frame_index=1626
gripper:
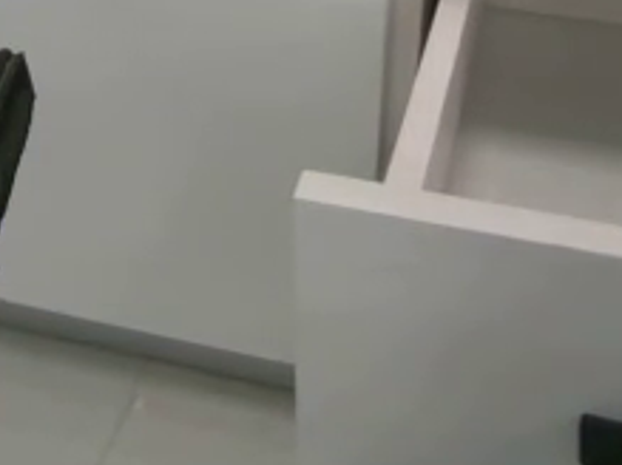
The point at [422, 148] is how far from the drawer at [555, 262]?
Best guess: 12.4 centimetres.
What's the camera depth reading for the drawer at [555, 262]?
The camera is 35.2 centimetres from the drawer at [555, 262].
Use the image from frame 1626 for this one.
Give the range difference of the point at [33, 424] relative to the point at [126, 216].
The point at [33, 424] is farther by 14.9 centimetres.
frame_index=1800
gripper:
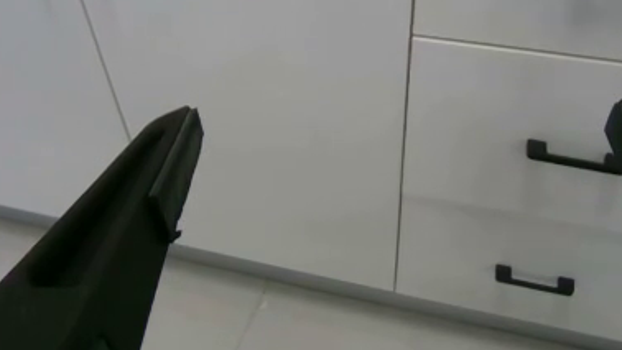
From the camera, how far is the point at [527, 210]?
Estimated at 61.7 centimetres.
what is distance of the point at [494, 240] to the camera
66.7 centimetres or so.
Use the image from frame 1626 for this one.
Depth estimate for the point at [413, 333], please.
Estimated at 40.1 centimetres.
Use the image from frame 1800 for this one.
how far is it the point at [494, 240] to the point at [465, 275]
That's roughly 8.3 centimetres.
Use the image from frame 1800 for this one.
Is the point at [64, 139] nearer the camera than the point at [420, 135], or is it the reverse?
The point at [420, 135].
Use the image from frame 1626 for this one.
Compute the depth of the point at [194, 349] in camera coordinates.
Roughly 89.0 centimetres from the viewpoint.
